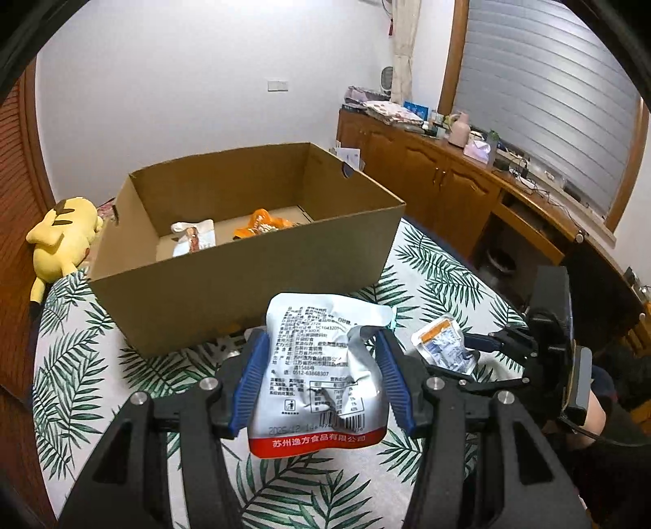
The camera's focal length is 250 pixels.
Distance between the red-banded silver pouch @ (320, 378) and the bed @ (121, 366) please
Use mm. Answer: 248
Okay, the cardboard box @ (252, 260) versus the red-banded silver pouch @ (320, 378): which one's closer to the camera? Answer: red-banded silver pouch
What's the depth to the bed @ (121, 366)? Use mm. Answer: 194
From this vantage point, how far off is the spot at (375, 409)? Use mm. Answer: 100
